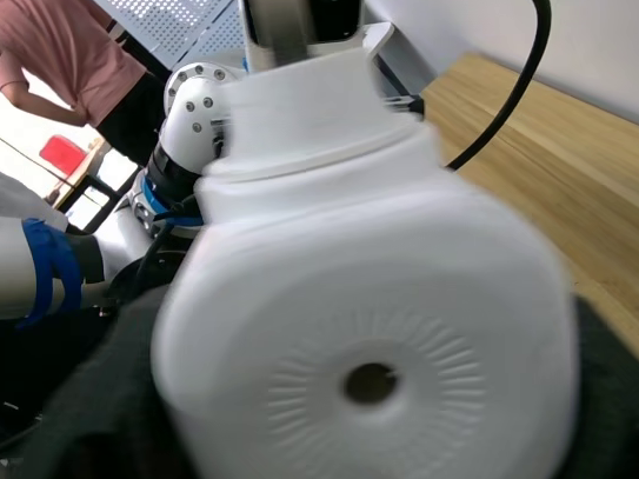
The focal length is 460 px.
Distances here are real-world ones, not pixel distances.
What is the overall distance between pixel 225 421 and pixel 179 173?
0.760 feet

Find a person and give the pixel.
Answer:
(65, 53)

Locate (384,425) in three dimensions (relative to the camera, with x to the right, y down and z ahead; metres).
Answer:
(0.009, 0.027, 0.068)

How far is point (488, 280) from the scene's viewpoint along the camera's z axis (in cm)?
6.1

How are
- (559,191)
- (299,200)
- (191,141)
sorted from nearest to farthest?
(299,200)
(191,141)
(559,191)

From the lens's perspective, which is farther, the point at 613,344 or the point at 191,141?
the point at 191,141

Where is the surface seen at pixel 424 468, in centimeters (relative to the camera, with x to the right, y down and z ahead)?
(1.5, 3.4, 6.8)

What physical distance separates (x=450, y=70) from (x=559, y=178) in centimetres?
32.8

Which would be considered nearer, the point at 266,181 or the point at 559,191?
the point at 266,181

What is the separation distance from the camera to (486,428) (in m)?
0.067

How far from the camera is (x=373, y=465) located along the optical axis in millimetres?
68

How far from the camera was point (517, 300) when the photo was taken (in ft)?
0.205

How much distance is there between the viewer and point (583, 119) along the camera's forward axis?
1.441ft

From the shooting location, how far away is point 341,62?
0.062 m

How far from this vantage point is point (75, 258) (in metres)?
0.280

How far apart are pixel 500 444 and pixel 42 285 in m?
0.277

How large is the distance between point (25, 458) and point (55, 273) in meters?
0.244

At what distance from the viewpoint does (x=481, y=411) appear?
2.63 inches
